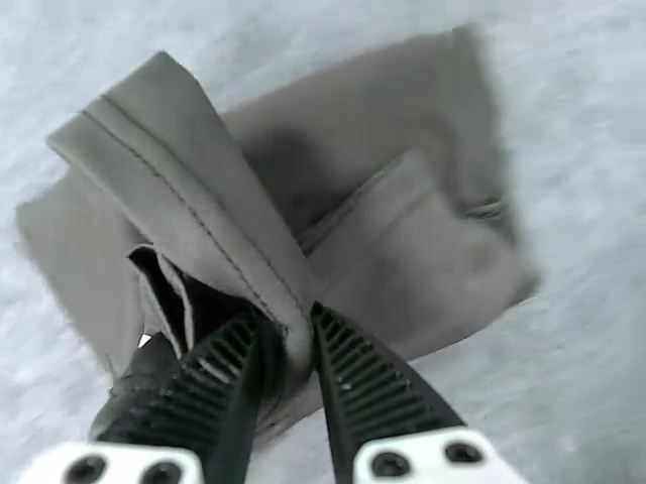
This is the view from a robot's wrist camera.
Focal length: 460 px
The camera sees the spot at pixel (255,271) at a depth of 112 mm.
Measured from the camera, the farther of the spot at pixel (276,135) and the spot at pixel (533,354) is the spot at pixel (533,354).
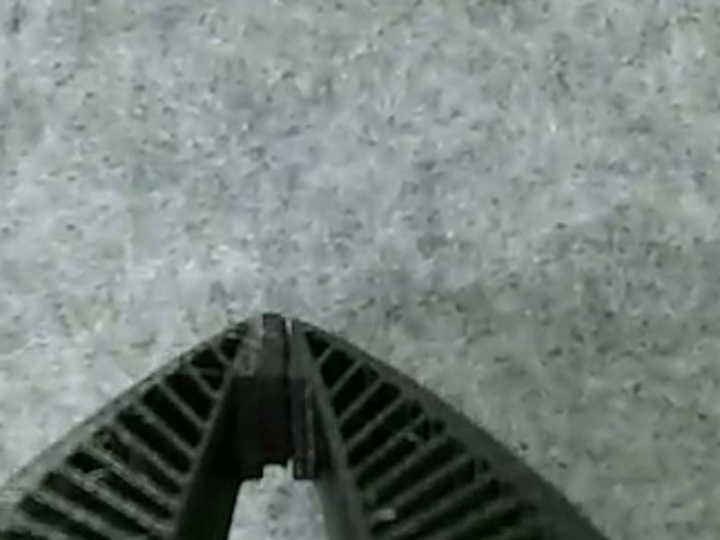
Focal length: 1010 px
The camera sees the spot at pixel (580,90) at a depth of 110 mm.
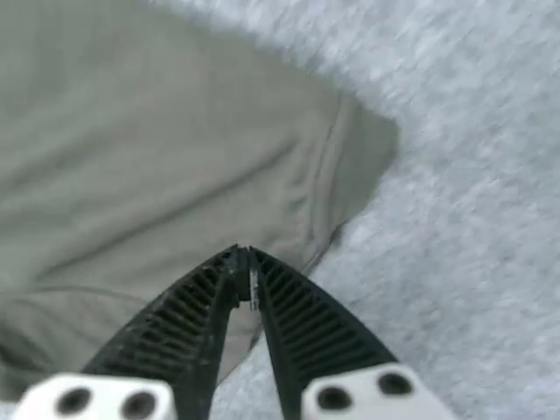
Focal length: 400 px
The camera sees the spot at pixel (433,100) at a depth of 158 mm.
